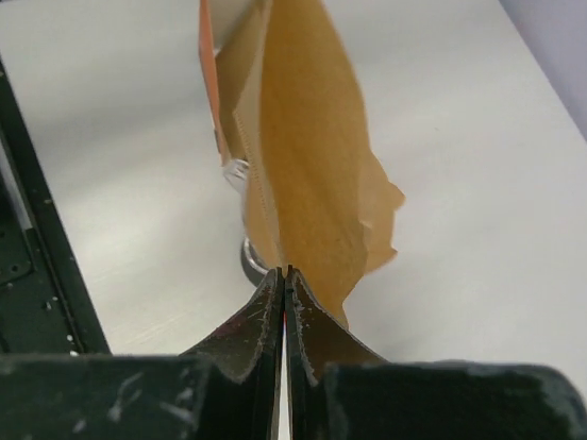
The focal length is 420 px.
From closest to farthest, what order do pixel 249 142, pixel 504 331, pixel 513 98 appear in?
pixel 249 142, pixel 504 331, pixel 513 98

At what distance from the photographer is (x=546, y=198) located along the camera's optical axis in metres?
0.573

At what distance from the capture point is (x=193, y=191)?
0.491m

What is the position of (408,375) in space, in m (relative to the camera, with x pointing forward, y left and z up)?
(0.033, -0.009, -0.012)

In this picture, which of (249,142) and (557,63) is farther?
(557,63)

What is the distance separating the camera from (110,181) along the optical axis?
47.8 centimetres

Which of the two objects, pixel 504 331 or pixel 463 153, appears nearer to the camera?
pixel 504 331

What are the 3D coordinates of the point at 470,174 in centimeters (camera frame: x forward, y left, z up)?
(56.2, -24.0, 6.1)

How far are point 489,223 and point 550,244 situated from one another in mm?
92

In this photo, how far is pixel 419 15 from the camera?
61.8 centimetres

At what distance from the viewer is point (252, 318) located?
0.096 metres

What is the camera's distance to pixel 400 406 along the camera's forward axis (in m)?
0.031

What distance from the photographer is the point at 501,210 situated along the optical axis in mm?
556

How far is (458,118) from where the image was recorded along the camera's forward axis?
0.582 metres

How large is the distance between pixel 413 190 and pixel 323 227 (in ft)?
1.433

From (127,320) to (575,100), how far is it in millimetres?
686

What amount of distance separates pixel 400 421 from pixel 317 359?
0.142ft

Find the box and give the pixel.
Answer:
(207, 63)
